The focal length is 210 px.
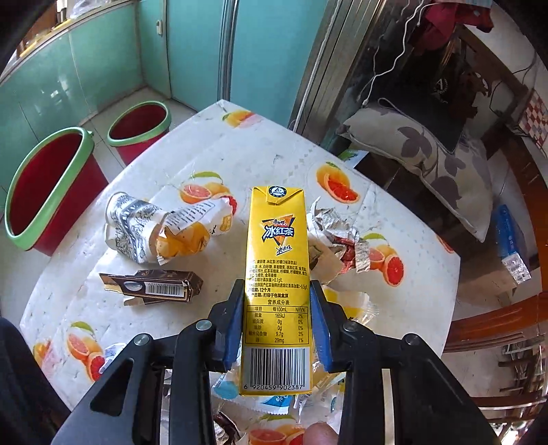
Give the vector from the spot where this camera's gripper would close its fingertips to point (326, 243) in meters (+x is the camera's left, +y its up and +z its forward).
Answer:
(-0.045, 0.025, 0.055)

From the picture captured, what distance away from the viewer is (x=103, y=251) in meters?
0.190

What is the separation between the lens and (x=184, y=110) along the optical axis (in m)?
0.934

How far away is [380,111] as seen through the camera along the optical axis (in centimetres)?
43.8

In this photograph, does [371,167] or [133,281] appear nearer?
[133,281]

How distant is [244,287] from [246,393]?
5.5 cm

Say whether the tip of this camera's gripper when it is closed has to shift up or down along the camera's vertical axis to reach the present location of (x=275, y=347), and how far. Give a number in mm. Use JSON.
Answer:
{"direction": "down", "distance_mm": 19}

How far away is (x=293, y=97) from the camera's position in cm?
55.9

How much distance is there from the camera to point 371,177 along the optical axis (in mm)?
569

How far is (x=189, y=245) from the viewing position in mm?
175

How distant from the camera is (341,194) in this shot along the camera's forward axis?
28.0 cm

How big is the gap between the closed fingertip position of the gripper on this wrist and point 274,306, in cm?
2.9

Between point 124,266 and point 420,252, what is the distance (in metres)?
0.395

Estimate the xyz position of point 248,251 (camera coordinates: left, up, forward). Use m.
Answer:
(0.015, -0.011, 0.118)

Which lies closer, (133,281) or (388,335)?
(133,281)

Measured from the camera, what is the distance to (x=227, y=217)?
20.8cm

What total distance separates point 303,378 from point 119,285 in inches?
6.44

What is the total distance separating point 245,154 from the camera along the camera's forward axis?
0.920ft

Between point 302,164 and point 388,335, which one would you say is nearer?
point 388,335

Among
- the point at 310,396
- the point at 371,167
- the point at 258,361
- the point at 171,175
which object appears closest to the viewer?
the point at 258,361

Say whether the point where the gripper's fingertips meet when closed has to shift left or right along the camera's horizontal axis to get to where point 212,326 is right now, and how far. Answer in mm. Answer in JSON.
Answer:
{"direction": "left", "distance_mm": 26}

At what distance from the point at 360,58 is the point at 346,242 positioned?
27.9 cm

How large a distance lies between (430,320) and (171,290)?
1.070ft

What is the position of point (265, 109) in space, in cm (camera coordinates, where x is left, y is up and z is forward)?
(3.0, 43.1, 66.2)

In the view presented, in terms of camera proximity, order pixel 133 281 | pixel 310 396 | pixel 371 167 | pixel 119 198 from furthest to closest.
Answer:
1. pixel 371 167
2. pixel 119 198
3. pixel 133 281
4. pixel 310 396

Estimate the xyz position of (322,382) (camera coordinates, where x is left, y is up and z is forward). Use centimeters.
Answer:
(-3.5, -11.1, 12.3)

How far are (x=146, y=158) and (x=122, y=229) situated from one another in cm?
13.3
